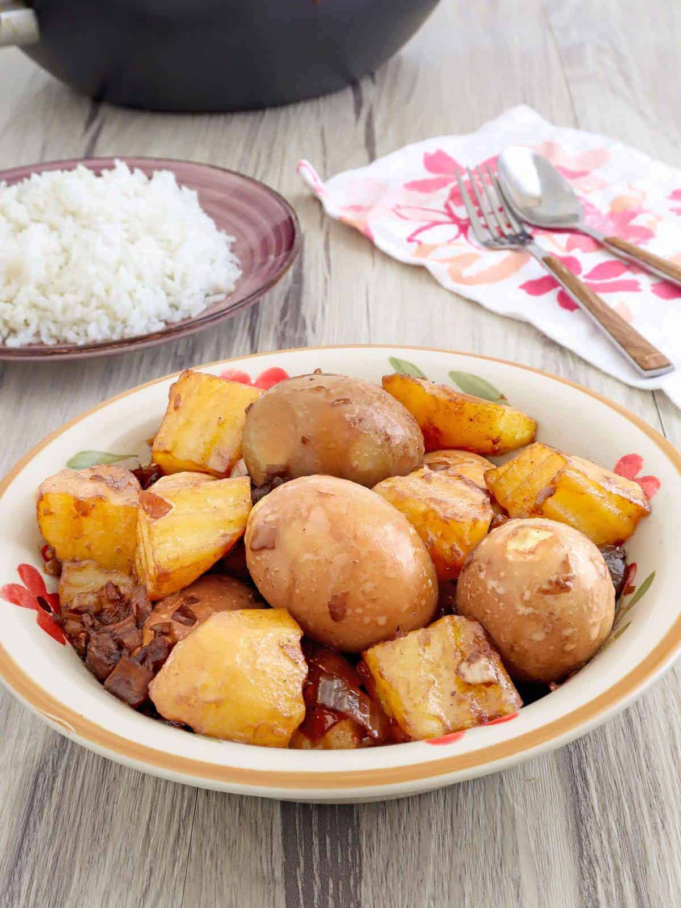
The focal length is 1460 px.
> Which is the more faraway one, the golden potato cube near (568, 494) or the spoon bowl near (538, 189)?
the spoon bowl
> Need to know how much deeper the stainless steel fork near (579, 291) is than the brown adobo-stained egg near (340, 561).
approximately 21.8 centimeters
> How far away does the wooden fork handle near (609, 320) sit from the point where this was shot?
approximately 61.8 centimeters
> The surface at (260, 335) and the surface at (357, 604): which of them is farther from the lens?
the surface at (260, 335)
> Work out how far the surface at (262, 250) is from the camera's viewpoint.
approximately 66.5 centimeters
